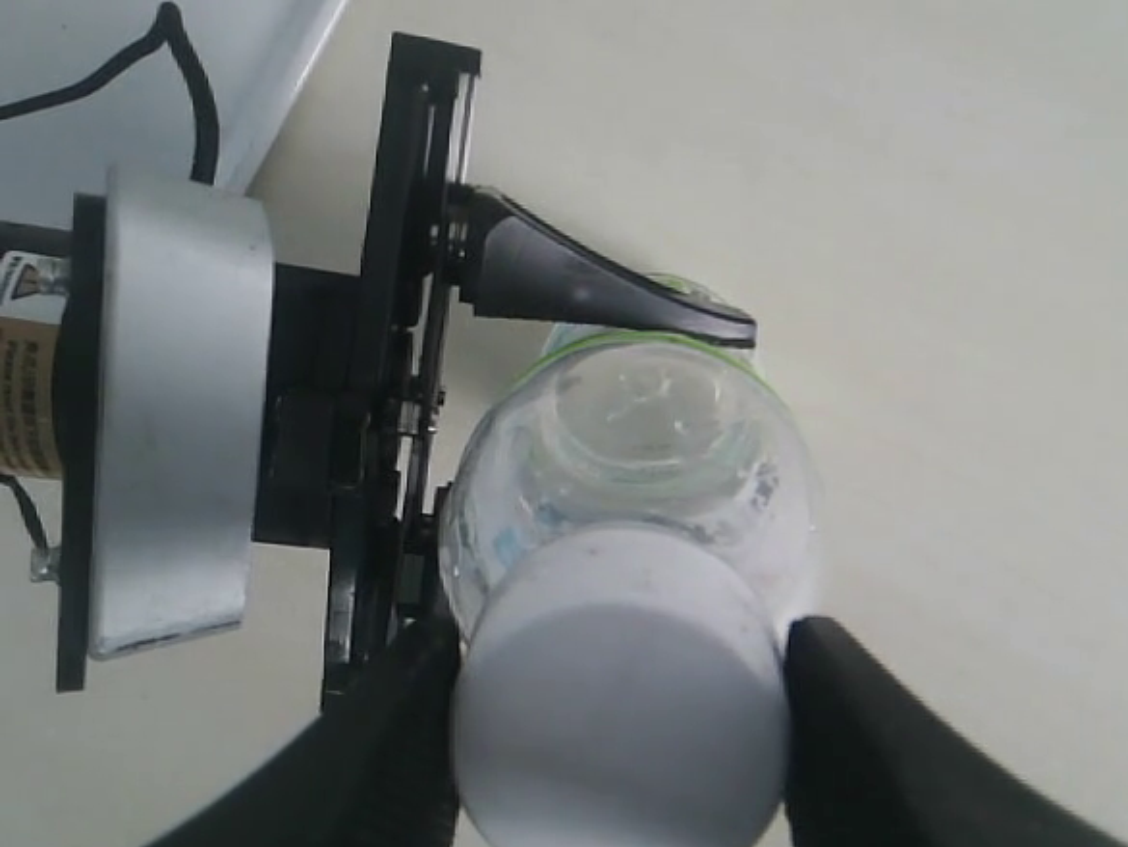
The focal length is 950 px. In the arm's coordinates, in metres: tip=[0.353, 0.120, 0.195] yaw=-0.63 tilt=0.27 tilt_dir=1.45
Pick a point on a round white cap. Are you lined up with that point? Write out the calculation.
Round white cap: pixel (623, 726)
Spot straight below the gripper: (627, 692)
Gap right in the picture ≈ 0.001 m
Gap up in the picture ≈ 0.003 m
Picture right, in the arm's axes = (cos(yaw), sin(yaw)) = (cos(-0.63), sin(-0.63)) = (0.808, -0.589)
Picture up, in the arm's axes = (-sin(yaw), cos(yaw)) = (0.589, 0.808)
Move = gap right × picture right + gap up × picture up = 0.001 × (0.808, -0.589) + 0.003 × (0.589, 0.808) = (0.003, 0.002) m
New position = tip + move = (0.353, 0.120) + (0.003, 0.002) = (0.356, 0.122) m
Distance to move = √(0.003² + 0.002²) = 0.004 m
Lined up (within 0.02 m)? 0.004 < 0.02, so yes
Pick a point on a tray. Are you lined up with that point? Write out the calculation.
Tray: pixel (80, 49)
Spot straight below the gripper: (627, 692)
Gap right in the picture ≈ -0.228 m
Gap up in the picture ≈ 0.137 m
Picture right, in the arm's axes = (cos(yaw), sin(yaw)) = (cos(-0.63), sin(-0.63)) = (0.808, -0.589)
Picture up, in the arm's axes = (-sin(yaw), cos(yaw)) = (0.589, 0.808)
Move = gap right × picture right + gap up × picture up = -0.228 × (0.808, -0.589) + 0.137 × (0.589, 0.808) = (-0.104, 0.245) m
New position = tip + move = (0.353, 0.120) + (-0.104, 0.245) = (0.249, 0.365) m
Distance to move = √((-0.104)² + 0.245²) = 0.266 m
Lined up (within 0.02 m)? 0.266 ≥ 0.02, so no
